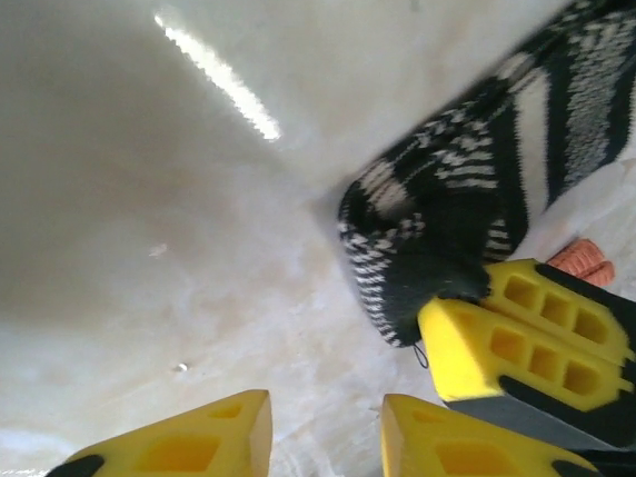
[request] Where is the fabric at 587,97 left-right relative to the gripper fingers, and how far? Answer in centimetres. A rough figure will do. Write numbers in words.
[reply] right eight centimetres
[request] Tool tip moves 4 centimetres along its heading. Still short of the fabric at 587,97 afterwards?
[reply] yes
